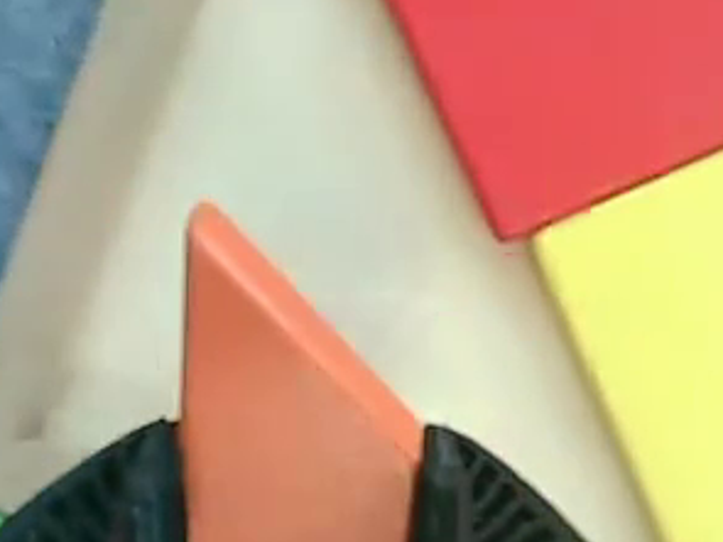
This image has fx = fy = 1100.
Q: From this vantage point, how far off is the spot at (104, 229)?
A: 5.6 inches
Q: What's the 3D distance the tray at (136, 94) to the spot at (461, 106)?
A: 1.6 inches
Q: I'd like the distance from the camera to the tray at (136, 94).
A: 5.5 inches
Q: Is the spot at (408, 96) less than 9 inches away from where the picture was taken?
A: yes
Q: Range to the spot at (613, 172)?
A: 5.2 inches
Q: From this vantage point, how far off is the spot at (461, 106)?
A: 5.3 inches
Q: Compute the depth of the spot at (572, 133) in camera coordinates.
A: 5.3 inches
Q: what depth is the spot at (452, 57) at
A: 5.3 inches
